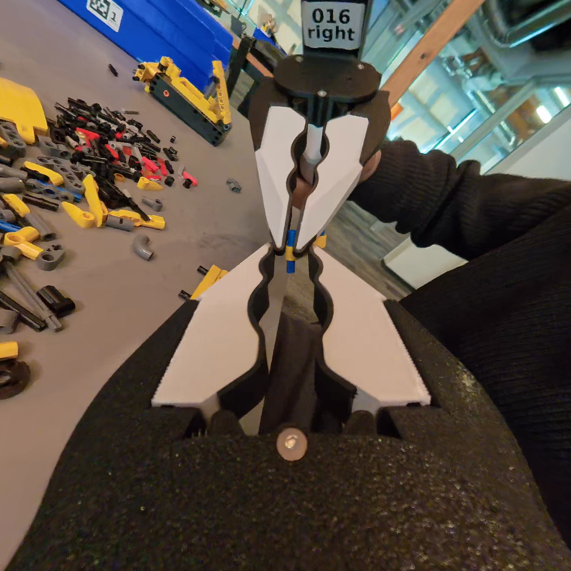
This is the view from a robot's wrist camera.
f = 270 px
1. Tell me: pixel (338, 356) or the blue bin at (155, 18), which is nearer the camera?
Pixel (338, 356).
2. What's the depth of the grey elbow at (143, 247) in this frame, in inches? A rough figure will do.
7in.
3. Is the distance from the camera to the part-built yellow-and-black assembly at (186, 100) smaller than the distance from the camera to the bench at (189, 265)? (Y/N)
N.
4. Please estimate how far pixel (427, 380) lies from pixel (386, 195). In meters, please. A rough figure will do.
0.30m.
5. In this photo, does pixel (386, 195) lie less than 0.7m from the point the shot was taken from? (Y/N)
Y.
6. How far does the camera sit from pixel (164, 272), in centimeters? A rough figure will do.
20cm.
